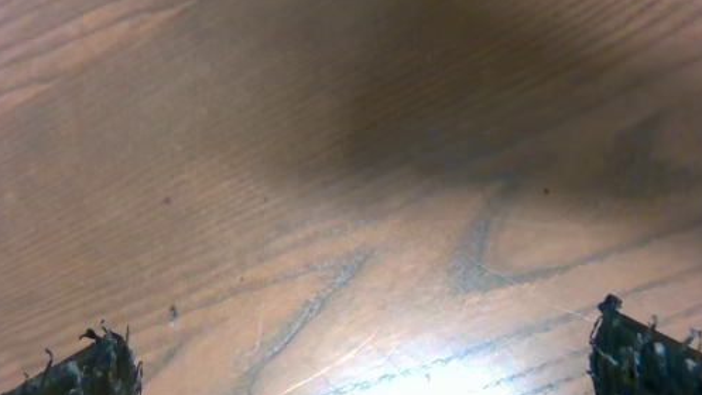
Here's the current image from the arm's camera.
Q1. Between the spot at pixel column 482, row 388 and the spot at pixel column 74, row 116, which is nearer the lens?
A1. The spot at pixel column 482, row 388, I think.

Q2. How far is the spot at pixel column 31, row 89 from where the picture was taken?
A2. The camera is 28.9 centimeters from the spot at pixel column 31, row 89.

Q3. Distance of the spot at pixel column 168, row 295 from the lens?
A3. Roughly 25.7 centimeters from the viewpoint.

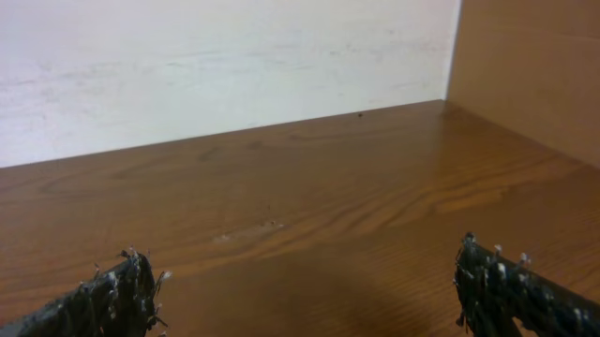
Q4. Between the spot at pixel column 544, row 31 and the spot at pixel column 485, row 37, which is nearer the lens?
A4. The spot at pixel column 544, row 31, I think.

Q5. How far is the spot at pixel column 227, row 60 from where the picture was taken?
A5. The camera is 55.0 centimeters from the spot at pixel column 227, row 60.

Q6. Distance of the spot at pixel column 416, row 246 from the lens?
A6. Roughly 33.1 centimeters from the viewpoint.

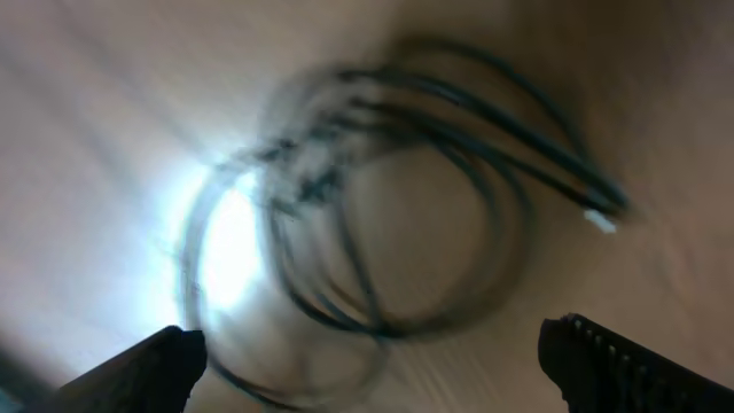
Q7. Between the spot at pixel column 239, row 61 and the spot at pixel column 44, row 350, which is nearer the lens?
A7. The spot at pixel column 239, row 61, I think.

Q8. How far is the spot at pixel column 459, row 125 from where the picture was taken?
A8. The camera is 21.1 centimeters from the spot at pixel column 459, row 125.

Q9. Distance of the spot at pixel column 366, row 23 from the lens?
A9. Roughly 19.3 centimeters from the viewpoint.

